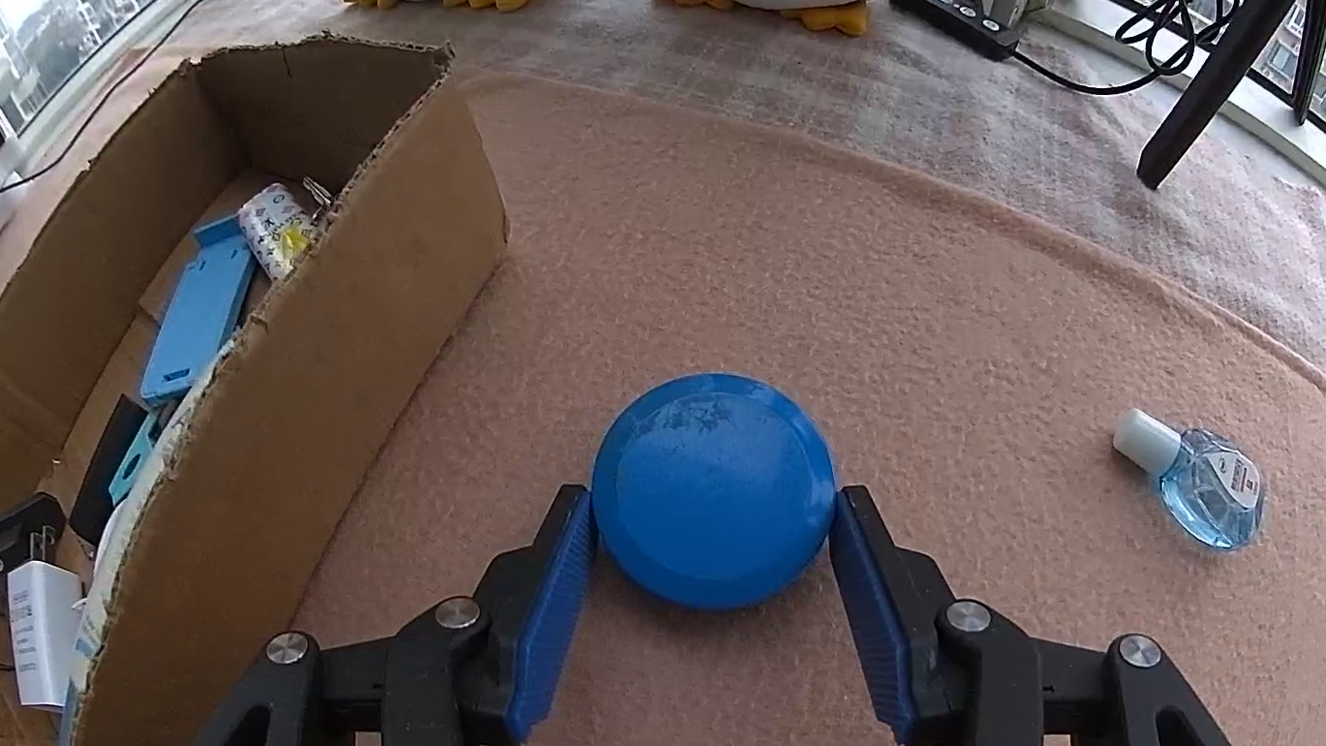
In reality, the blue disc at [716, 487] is 1.9 inches wide.
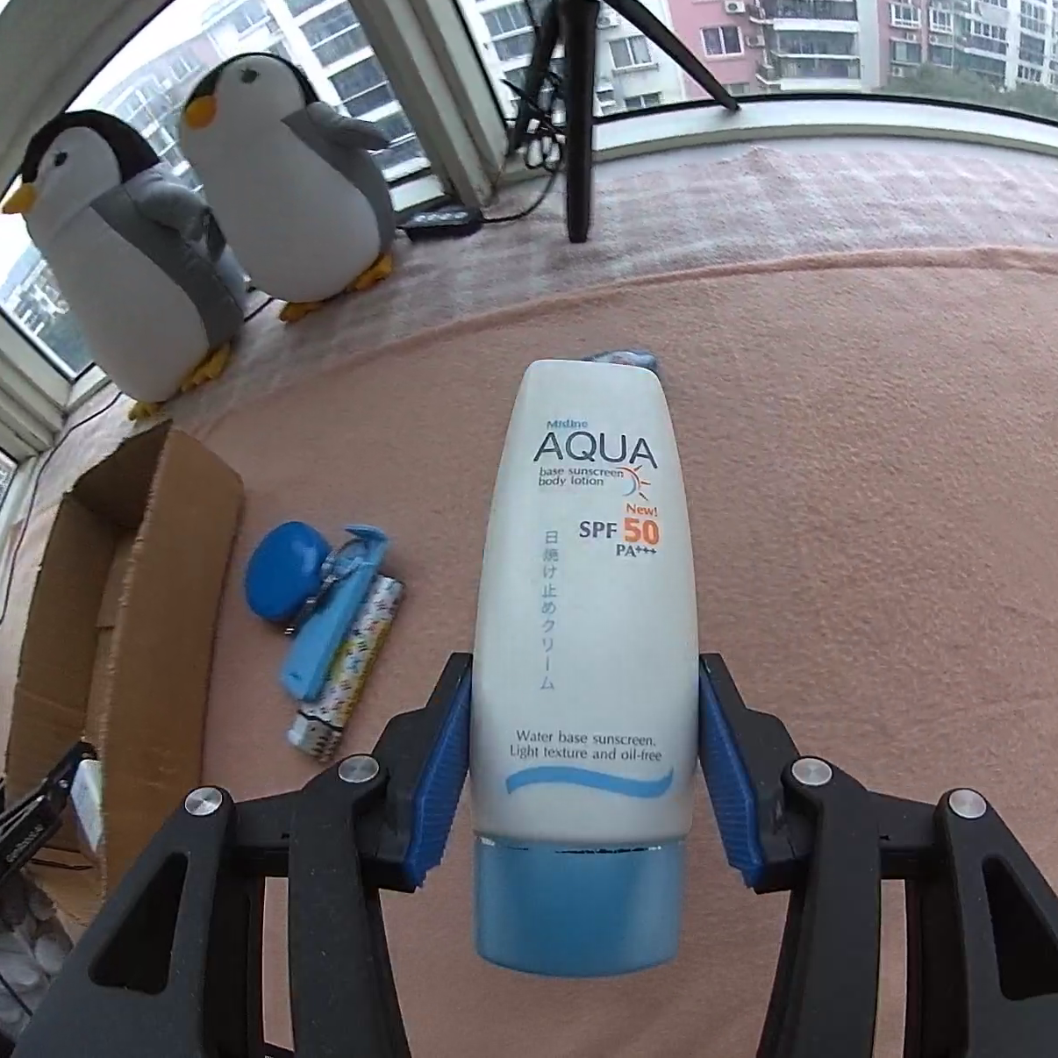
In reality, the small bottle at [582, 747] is 1.8 inches wide.
